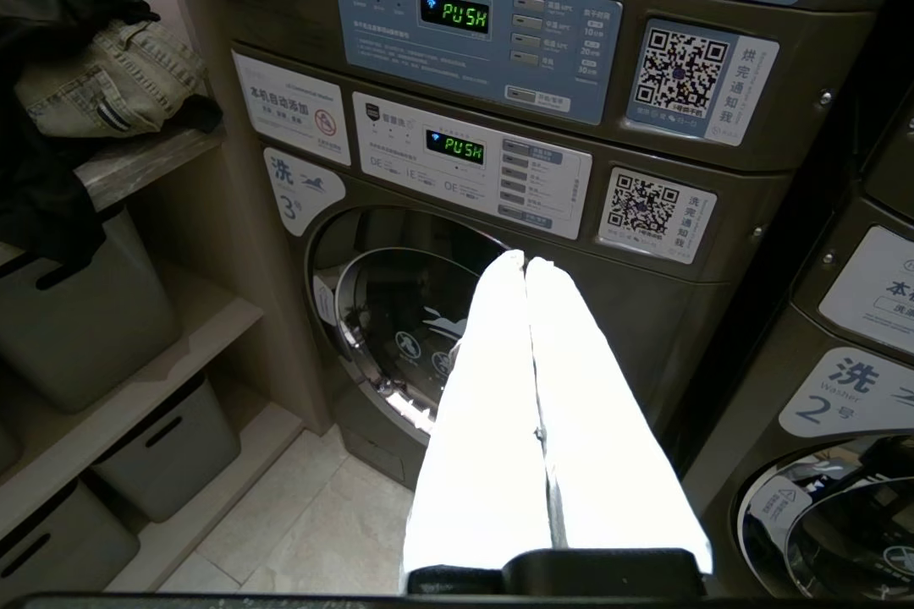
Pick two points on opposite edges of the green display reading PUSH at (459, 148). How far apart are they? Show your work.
Real size ≈ 6.8 cm
Opposite edges: (425, 138), (482, 155)
Size in the image = √((482 − 425)² + (155 − 138)²) = 59 px
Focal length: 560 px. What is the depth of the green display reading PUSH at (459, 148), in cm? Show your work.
Distance = focal length × real size / size in the image = 560 × 6.8 / 59 = 64.5 cm
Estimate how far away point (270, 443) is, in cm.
139.0
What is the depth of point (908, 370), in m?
0.513
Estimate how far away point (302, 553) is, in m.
1.253
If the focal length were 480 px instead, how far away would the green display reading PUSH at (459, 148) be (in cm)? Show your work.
Distance = focal length × real size / size in the image = 480 × 6.8 / 59 = 55.3 cm
